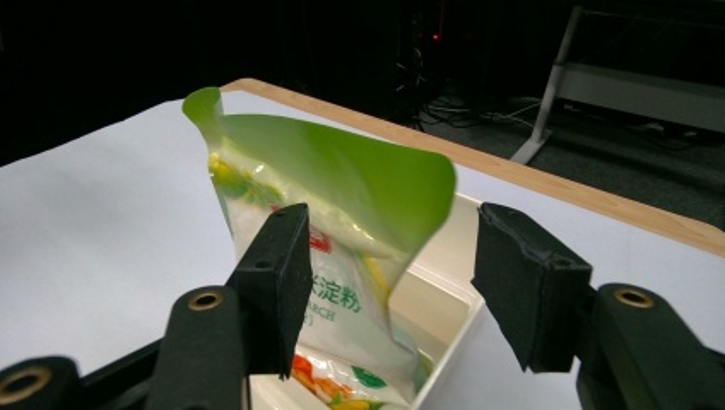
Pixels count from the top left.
Q: the depth at the point at column 648, row 23?
A: 1.47m
Q: How far do you reckon the point at column 108, row 195 is from the point at column 648, row 23?
A: 1.92m
Q: I'm trying to figure out if the point at column 108, row 195 or the point at column 428, row 79 is closer to the camera. Which?
A: The point at column 108, row 195
Q: What depth does the camera see the point at column 688, row 154 at?
A: 1.63m
Q: Q: distance between the point at column 577, row 21 and the point at column 688, row 154?
A: 0.84m
